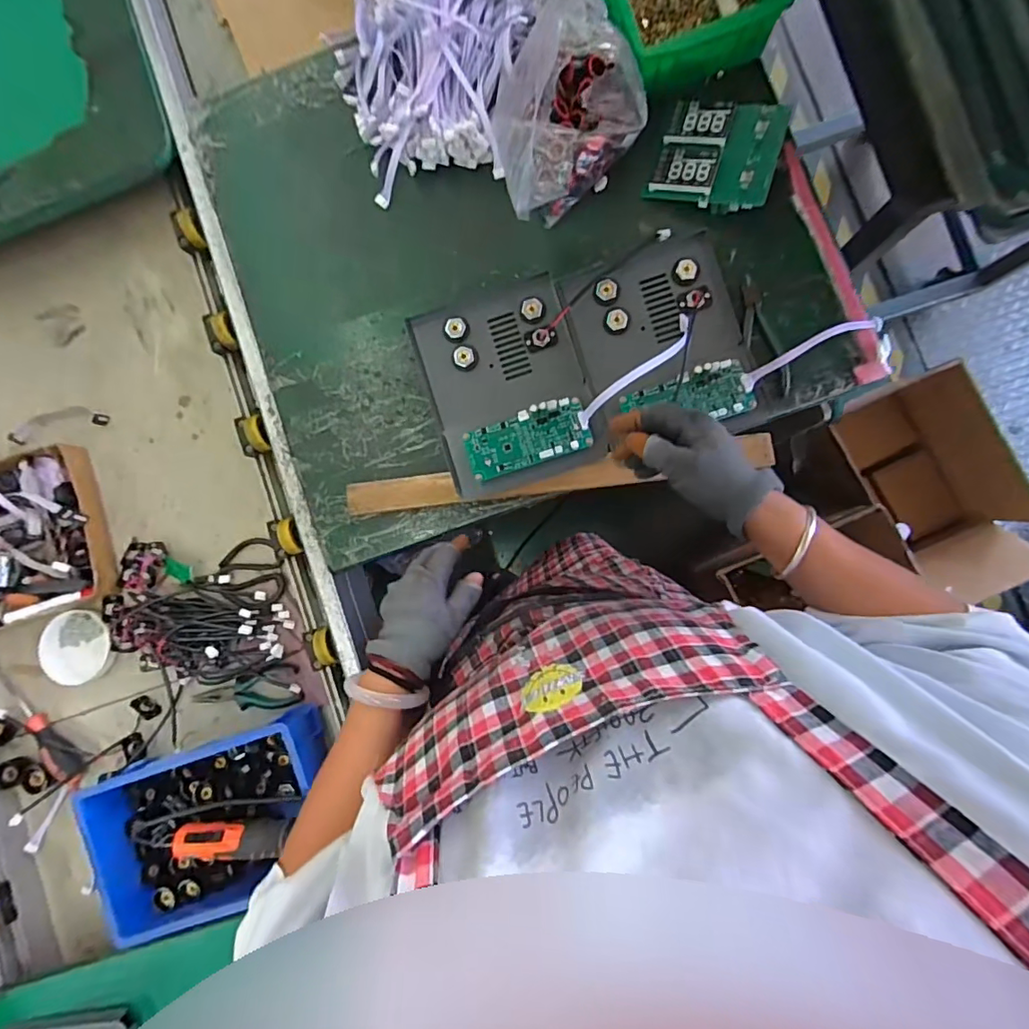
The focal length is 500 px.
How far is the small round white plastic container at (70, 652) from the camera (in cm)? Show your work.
Edges: (75, 609), (75, 687)
Physical span: about 11.1 cm
Apparent span = 687 - 609 = 78 px
Depth = focal length * physical span / apparent span = 500 * 11.1 / 78 = 71.2 cm
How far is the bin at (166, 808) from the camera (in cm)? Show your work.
Edges: (80, 834), (327, 744)
Physical span: about 33.9 cm
Apparent span = sqrt((327 - 80)^2 + (834 - 744)^2) = 263 px
Depth = focal length * physical span / apparent span = 500 * 33.9 / 263 = 64.4 cm
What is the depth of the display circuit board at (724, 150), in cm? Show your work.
Edges: (644, 197), (788, 110)
Physical span: about 19.2 cm
Apparent span = sqrt((788 - 644)^2 + (197 - 110)^2) = 168 px
Depth = focal length * physical span / apparent span = 500 * 19.2 / 168 = 57.1 cm
